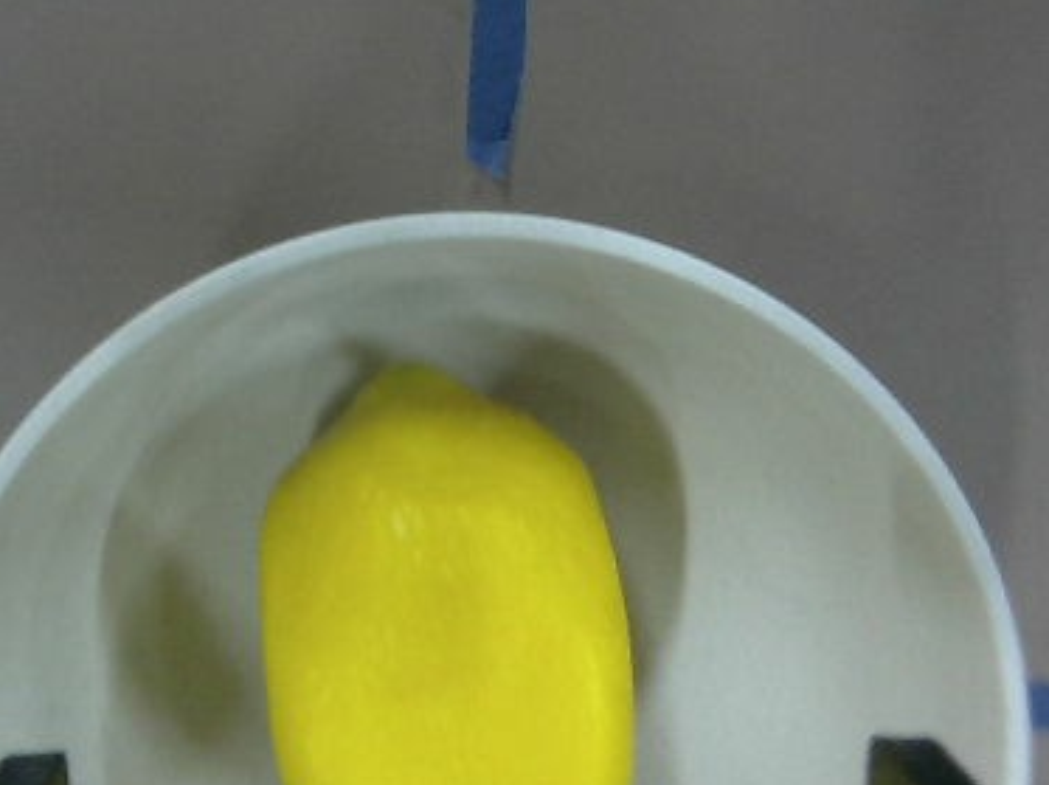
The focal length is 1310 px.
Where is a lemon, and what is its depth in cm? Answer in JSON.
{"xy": [448, 654], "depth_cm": 18.6}
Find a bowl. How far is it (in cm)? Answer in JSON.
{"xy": [816, 600], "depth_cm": 20.7}
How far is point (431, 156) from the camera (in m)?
0.240
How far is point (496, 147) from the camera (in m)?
0.240
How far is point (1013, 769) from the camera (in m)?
0.176
